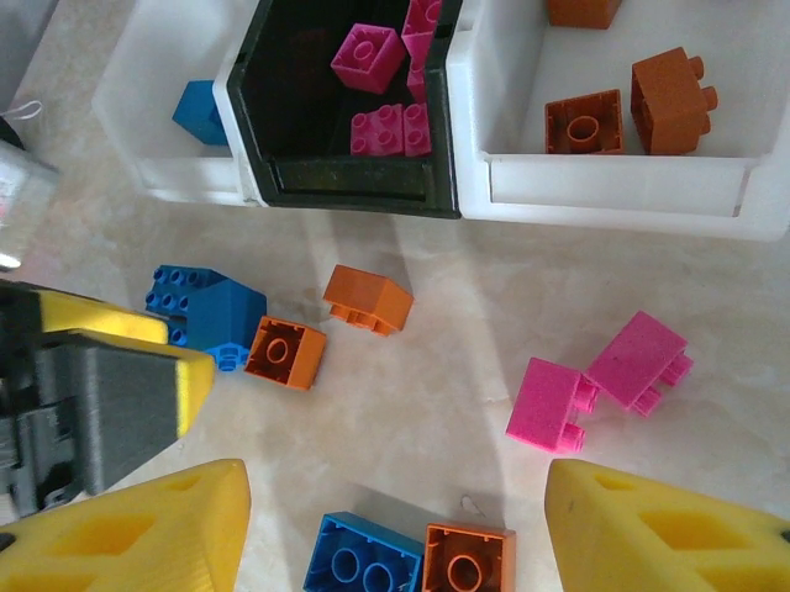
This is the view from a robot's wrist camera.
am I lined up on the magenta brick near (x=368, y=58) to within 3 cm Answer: No.
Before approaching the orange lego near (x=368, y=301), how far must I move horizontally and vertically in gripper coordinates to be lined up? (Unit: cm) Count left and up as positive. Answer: +1.2, -2.6
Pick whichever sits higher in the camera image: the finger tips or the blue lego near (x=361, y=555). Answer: The finger tips.
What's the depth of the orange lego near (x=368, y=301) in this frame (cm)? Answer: 22.5
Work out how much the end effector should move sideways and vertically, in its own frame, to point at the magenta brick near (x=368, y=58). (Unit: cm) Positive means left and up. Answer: +1.5, +7.8
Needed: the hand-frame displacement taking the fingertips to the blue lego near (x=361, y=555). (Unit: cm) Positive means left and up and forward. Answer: +1.5, -11.0, +6.6
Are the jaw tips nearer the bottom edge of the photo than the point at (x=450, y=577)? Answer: No.
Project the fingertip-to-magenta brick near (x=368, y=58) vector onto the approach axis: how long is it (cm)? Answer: 25.0
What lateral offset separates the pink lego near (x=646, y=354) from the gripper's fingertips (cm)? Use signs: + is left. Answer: -8.8
